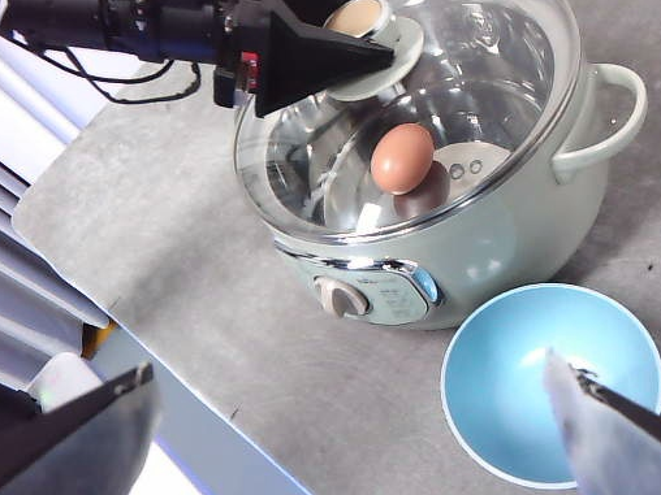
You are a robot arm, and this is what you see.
**Question:** is the point at <281, 26> closer than 19 centimeters to the camera
Yes or no?
**Answer:** no

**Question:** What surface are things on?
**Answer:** They are on a mottled grey tabletop.

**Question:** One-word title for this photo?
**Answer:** Cooking

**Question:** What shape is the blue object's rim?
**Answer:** Its rim is round.

**Question:** Camera distance of the steamer at pixel <518, 237>? Use a full sentence.
**Answer:** Measured from the camera, the steamer at pixel <518, 237> is 34.3 centimeters away.

**Question:** does the brown egg at pixel <400, 156> exceed 67 centimeters in distance from the camera
Yes or no?
**Answer:** no

